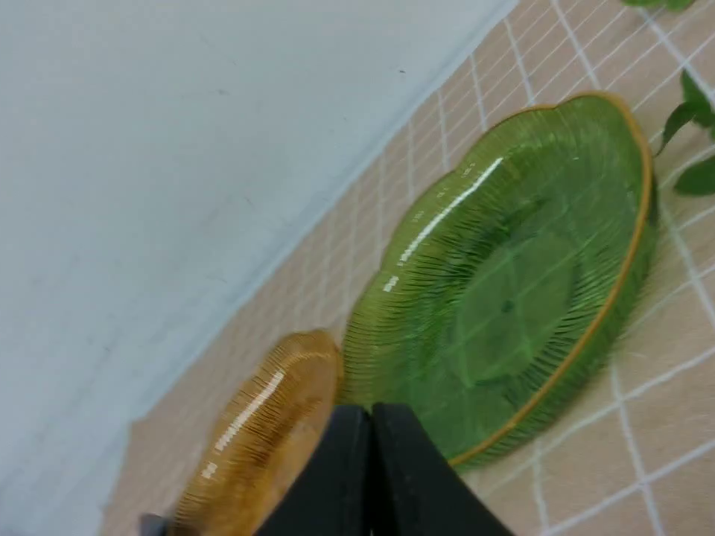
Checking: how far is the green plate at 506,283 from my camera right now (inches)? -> 18.4
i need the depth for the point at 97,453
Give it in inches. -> 43.3
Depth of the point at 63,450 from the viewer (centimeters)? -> 110.3
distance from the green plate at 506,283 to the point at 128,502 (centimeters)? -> 66.8
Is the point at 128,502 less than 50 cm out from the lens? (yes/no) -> no
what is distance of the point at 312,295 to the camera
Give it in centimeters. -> 75.7
